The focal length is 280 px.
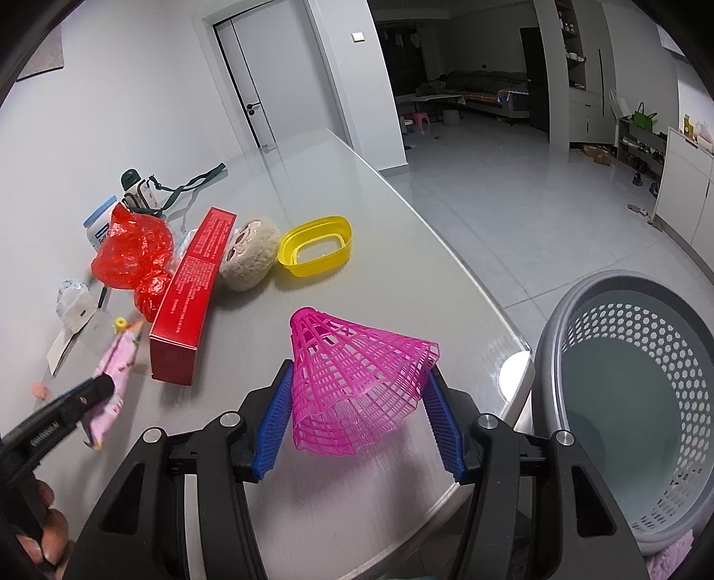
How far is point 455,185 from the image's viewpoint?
1.836 meters

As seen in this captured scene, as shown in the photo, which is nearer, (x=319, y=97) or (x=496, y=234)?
(x=496, y=234)

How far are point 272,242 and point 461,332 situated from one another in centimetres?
17.6

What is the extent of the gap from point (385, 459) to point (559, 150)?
3.592 metres

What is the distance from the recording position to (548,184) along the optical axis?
163.8cm

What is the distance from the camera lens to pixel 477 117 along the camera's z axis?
138.98 inches

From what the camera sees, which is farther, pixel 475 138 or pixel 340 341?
pixel 475 138

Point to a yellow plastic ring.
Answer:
(312, 246)

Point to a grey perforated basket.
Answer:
(625, 321)

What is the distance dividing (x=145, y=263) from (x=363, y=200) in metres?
0.269

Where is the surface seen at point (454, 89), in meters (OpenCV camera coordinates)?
(1.949, -4.370, 4.064)

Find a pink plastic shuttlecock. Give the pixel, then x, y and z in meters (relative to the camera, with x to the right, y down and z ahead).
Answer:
[357,379], at (0.000, 0.029, 0.103)

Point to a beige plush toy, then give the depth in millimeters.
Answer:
[249, 254], 220 millimeters

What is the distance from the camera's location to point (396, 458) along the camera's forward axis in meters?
0.124

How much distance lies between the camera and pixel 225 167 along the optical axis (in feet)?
2.677

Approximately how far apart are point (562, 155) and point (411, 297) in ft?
10.751

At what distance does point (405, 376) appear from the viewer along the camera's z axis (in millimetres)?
108

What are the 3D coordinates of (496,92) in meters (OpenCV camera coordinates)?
(2.255, -3.467, 3.038)

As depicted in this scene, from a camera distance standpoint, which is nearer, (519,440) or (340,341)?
(519,440)

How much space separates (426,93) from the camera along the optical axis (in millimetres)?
4630

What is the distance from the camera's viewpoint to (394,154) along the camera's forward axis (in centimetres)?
208.3
